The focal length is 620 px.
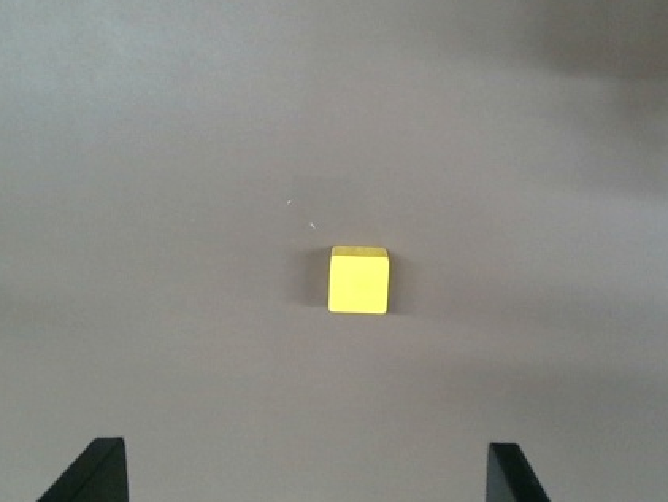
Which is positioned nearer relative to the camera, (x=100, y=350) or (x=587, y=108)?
(x=587, y=108)

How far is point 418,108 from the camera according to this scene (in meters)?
0.545

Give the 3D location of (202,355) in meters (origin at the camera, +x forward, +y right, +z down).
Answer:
(0.595, -0.126, 0.099)

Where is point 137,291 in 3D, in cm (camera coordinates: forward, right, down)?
(58.5, -18.5, 3.8)

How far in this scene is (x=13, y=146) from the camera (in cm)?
56.4

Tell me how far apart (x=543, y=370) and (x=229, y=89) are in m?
0.395

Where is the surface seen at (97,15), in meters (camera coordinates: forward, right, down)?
(0.540, -0.208, -0.208)

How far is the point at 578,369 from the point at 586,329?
0.040m

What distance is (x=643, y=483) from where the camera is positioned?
1.986 feet

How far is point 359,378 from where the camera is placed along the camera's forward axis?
0.595 metres

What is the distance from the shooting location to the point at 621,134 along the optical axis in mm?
543

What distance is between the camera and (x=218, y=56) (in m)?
0.543

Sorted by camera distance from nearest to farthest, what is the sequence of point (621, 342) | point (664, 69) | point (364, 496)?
point (664, 69), point (621, 342), point (364, 496)

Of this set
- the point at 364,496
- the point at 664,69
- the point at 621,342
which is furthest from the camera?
the point at 364,496

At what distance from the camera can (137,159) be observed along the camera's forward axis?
0.562 m

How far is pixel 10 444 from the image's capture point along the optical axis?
24.36 inches

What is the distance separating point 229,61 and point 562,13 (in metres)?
0.297

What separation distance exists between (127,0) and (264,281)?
278mm

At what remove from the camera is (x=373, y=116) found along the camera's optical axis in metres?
0.548

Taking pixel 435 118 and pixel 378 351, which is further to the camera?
pixel 378 351

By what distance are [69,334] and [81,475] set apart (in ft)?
1.657

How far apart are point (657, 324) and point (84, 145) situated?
0.560m
